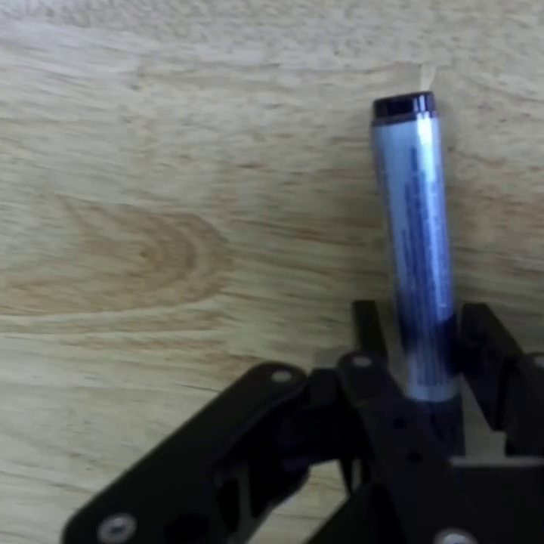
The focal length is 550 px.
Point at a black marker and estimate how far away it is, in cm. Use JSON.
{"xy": [417, 211], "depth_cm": 14.8}
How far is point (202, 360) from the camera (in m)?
0.188
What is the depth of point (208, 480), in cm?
9.0
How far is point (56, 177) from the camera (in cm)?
17.4
